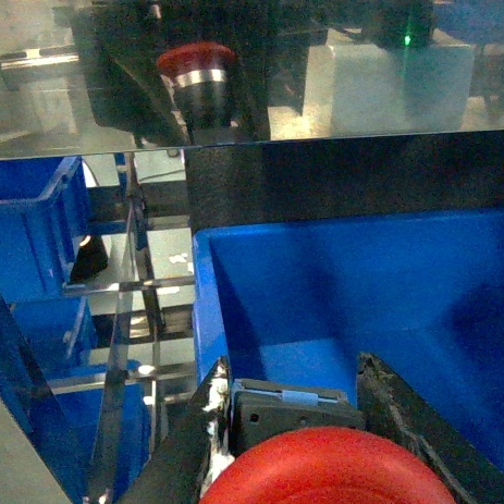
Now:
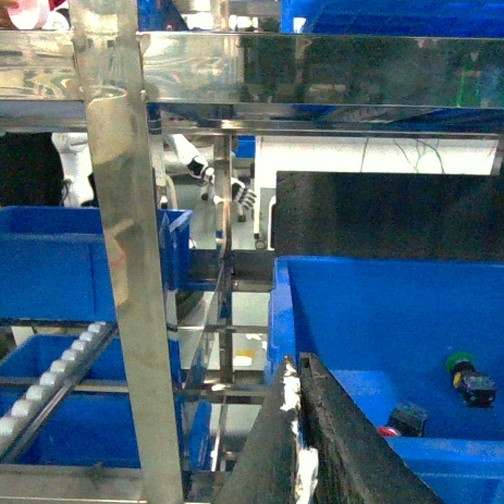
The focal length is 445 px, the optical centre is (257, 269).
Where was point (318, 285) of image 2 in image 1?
[249, 261]
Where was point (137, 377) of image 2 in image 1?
[21, 497]
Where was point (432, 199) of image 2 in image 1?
[380, 144]
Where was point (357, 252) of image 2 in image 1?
[293, 214]
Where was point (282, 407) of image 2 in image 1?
on the gripper
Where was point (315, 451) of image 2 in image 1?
on the gripper
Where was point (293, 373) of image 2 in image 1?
on the gripper
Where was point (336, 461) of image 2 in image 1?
on the gripper
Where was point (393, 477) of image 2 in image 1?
on the gripper
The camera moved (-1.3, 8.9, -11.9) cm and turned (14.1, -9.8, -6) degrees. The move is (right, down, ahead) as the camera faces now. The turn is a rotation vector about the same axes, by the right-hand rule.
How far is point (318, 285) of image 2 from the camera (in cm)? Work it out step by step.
In image 1: (249, 261)
Lens distortion: small
Corrected for the turn = (249, 261) rotated by (-14.1, 9.8, 6) degrees = (322, 376)
Parallax in y = 376 − 285 = 91 px
Pixels from centre = 376 − 269 = 107 px
Depth = (focal length × move down − pixels from centre × move ahead) ÷ parallax = (445 × 8.9 − 107 × (-11.9)) ÷ 91 = (3960.5 − (-1273.3)) ÷ 91 = 5233.8 ÷ 91 = 57.5 cm
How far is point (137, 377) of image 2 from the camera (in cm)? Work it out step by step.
In image 1: (21, 497)
Lens distortion: small
Corrected for the turn = (21, 497) rotated by (-14.1, 9.8, 6) degrees = (53, 604)
Parallax in y = 604 − 377 = 227 px
Pixels from centre = 604 − 269 = 335 px
Depth = (focal length × move down − pixels from centre × move ahead) ÷ parallax = (445 × 8.9 − 335 × (-11.9)) ÷ 227 = (3960.5 − (-3986.5)) ÷ 227 = 7947 ÷ 227 = 35.0 cm
